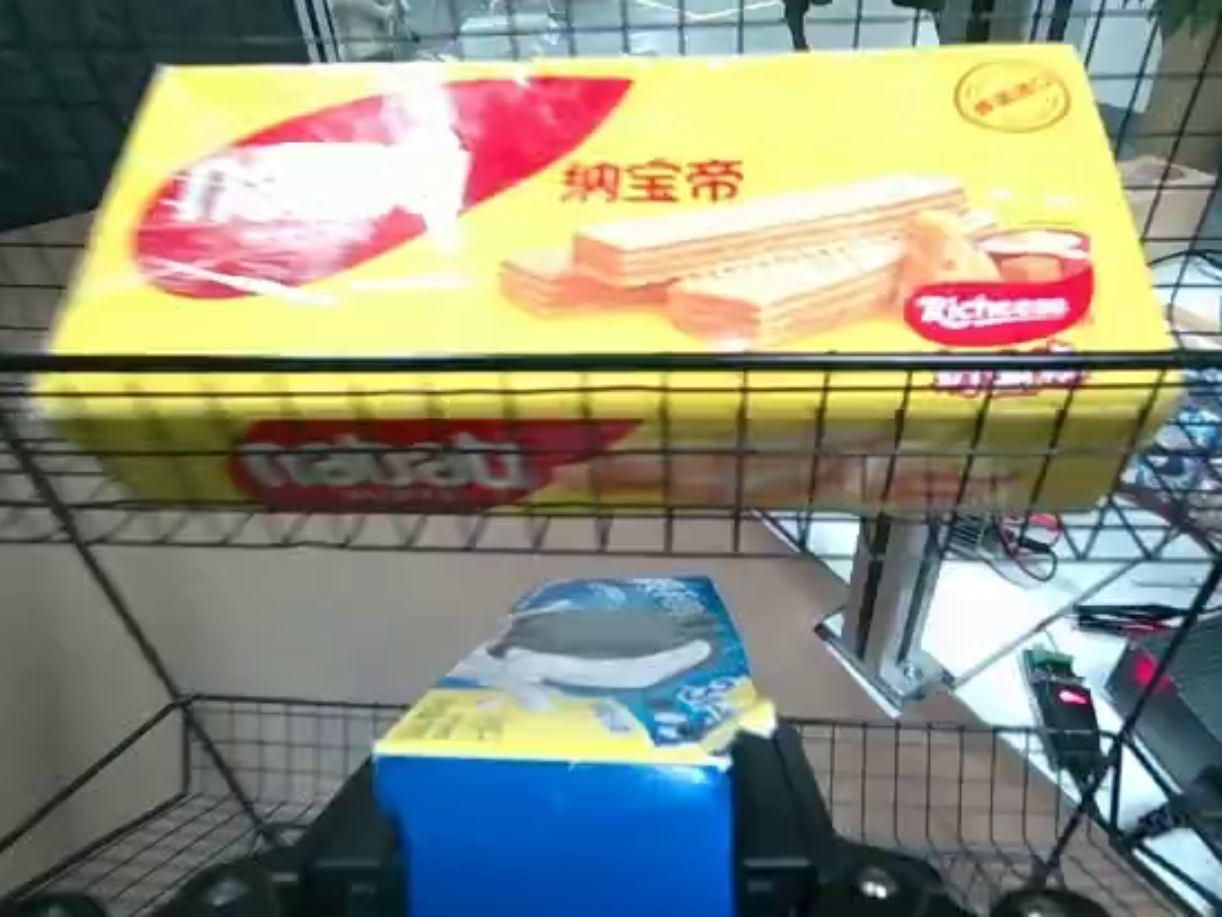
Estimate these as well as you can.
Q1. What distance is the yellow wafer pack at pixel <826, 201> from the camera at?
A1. Approximately 16.0 cm

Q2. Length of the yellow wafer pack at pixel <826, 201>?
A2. Approximately 19.5 cm

